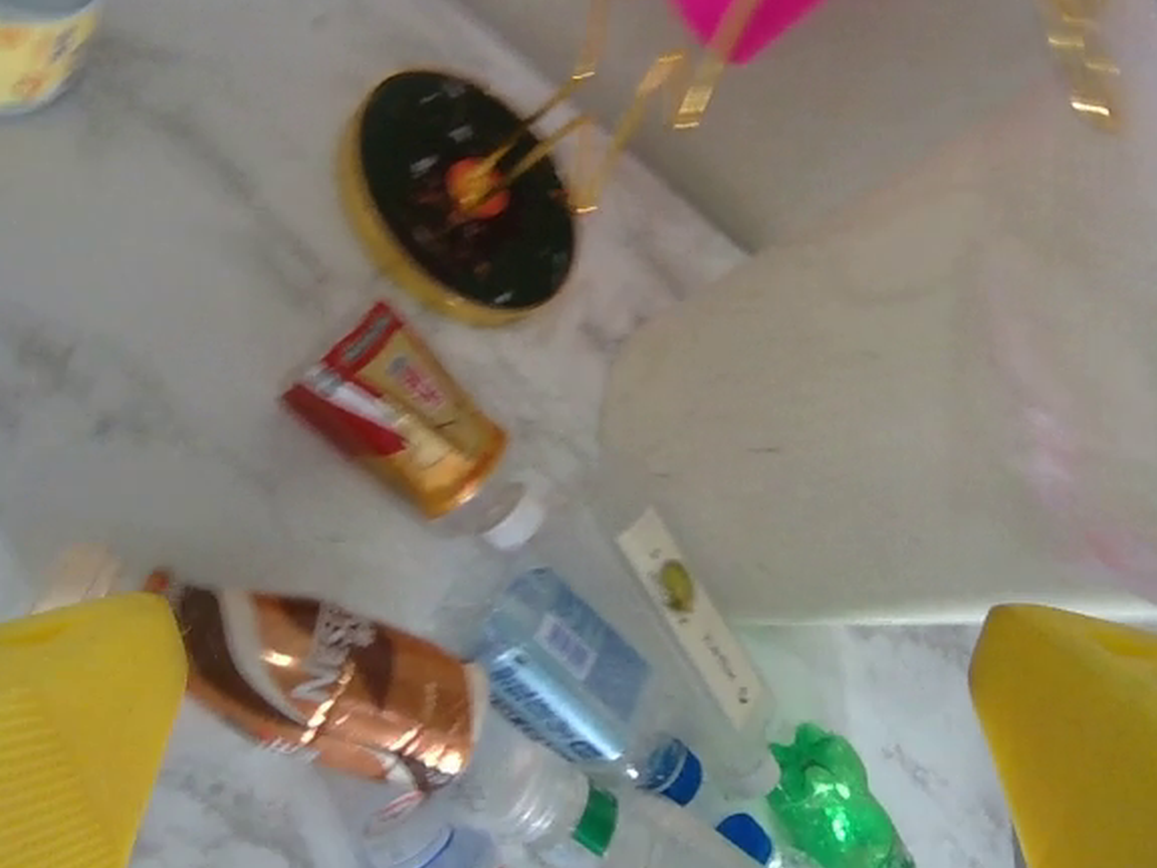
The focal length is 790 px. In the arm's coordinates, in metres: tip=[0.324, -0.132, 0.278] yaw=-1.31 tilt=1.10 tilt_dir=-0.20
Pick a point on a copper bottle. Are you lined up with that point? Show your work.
Copper bottle: pixel (320, 680)
Spot straight below the gripper: (89, 692)
Offset right in the image ~ 0.061 m
Offset up in the image ~ 0.005 m
Image right, in the arm's axes = (cos(yaw), sin(yaw)) = (cos(-1.31), sin(-1.31)) = (0.258, -0.966)
Image up, in the arm's axes = (-sin(yaw), cos(yaw)) = (0.966, 0.258)
Move = offset right * image right + offset up * image up = 0.061 * (0.258, -0.966) + 0.005 * (0.966, 0.258) = (0.021, -0.058) m
New position = tip + move = (0.324, -0.132) + (0.021, -0.058) = (0.345, -0.190) m
Distance to move = sqrt(0.021**2 + (-0.058)**2) = 0.062 m
Lined up (within 0.02 m)? 0.062 >= 0.02, so no
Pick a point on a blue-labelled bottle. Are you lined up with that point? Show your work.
Blue-labelled bottle: pixel (571, 676)
Spot straight below the gripper: (89, 692)
Offset right in the image ~ 0.178 m
Offset up in the image ~ 0.014 m
Image right, in the arm's axes = (cos(yaw), sin(yaw)) = (cos(-1.31), sin(-1.31)) = (0.258, -0.966)
Image up, in the arm's axes = (-sin(yaw), cos(yaw)) = (0.966, 0.258)
Move = offset right * image right + offset up * image up = 0.178 * (0.258, -0.966) + 0.014 * (0.966, 0.258) = (0.059, -0.168) m
New position = tip + move = (0.324, -0.132) + (0.059, -0.168) = (0.383, -0.300) m
Distance to move = sqrt(0.059**2 + (-0.168)**2) = 0.178 m
Lined up (within 0.02 m)? 0.178 >= 0.02, so no
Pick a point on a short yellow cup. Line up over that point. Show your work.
Short yellow cup: pixel (9, 17)
Spot straight below the gripper: (89, 692)
Offset right in the image ~ -0.089 m
Offset up in the image ~ 0.217 m
Image right, in the arm's axes = (cos(yaw), sin(yaw)) = (cos(-1.31), sin(-1.31)) = (0.258, -0.966)
Image up, in the arm's axes = (-sin(yaw), cos(yaw)) = (0.966, 0.258)
Move = offset right * image right + offset up * image up = -0.089 * (0.258, -0.966) + 0.217 * (0.966, 0.258) = (0.187, 0.142) m
New position = tip + move = (0.324, -0.132) + (0.187, 0.142) = (0.511, 0.010) m
Distance to move = sqrt(0.187**2 + 0.142**2) = 0.235 m
Already lined up (within 0.02 m)? 0.235 >= 0.02, so no
